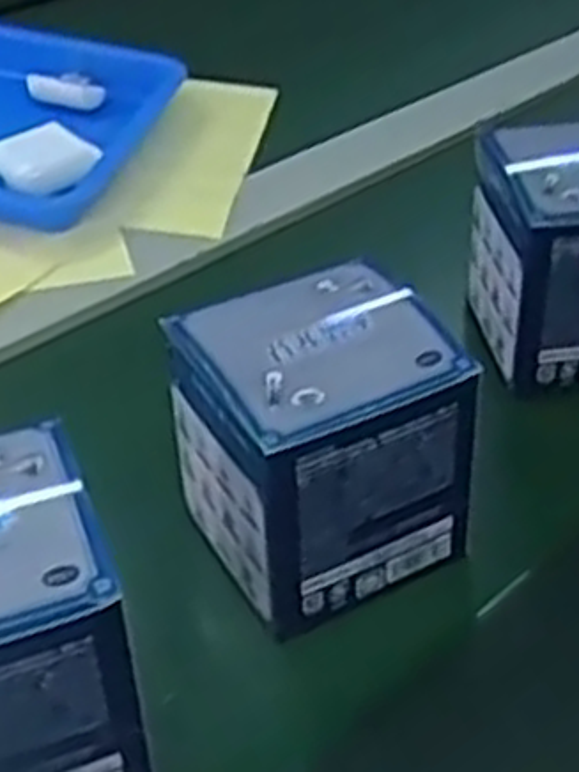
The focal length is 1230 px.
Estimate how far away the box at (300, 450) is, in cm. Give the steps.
Edges: (321, 269), (319, 623)
Actual span ≈ 12.6 cm
Apparent span = √((321 - 319)² + (623 - 269)²) = 354 px
Distance from the camera = focal length × actual span / apparent span = 1230 × 12.6 / 354 = 43.8 cm
